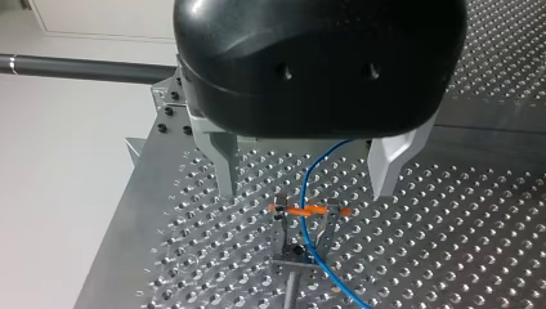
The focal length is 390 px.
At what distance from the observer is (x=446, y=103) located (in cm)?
50.2

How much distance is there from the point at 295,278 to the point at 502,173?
30.4 cm

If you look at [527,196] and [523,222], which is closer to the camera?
[523,222]

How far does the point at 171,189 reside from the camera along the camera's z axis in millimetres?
398

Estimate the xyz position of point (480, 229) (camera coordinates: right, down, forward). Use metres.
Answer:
(0.195, 0.061, 0.376)

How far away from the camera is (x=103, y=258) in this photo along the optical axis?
1.132 feet

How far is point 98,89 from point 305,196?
1489 mm

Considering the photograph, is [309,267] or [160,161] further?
[160,161]

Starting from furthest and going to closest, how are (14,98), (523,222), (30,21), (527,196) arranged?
(30,21) > (14,98) > (527,196) > (523,222)

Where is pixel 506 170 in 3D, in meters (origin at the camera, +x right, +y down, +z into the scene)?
(0.250, 0.004, 0.429)

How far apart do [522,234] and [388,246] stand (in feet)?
0.434

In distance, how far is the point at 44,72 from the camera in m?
0.591

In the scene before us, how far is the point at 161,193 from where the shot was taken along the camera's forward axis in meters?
0.394

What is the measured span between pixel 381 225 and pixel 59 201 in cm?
120.8

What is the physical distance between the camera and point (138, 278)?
0.333 meters

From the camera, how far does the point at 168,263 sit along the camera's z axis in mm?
344

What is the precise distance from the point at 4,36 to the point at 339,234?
2080mm

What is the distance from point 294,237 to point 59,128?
1.407m

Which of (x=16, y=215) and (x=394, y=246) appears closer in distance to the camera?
(x=394, y=246)

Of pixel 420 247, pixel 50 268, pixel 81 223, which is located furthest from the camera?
pixel 81 223

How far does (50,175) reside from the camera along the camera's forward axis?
4.378 ft

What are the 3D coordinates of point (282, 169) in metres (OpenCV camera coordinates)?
(0.006, 0.003, 0.420)

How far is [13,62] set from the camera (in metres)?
0.583
